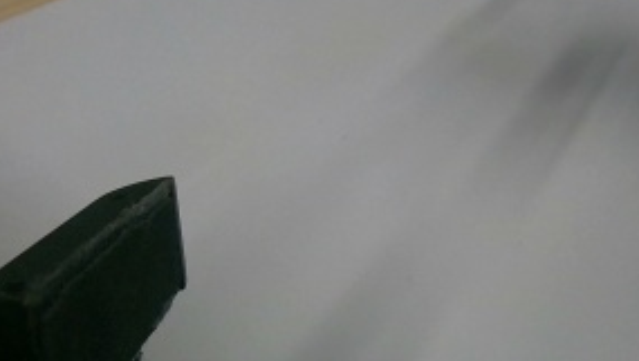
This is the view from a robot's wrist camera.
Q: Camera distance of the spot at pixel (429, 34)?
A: 0.395 m
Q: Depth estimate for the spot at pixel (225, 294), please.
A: 0.250 m
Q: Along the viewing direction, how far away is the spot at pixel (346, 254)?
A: 0.267 m
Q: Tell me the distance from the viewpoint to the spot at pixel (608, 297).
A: 0.257 m
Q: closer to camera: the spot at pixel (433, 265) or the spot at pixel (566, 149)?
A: the spot at pixel (433, 265)
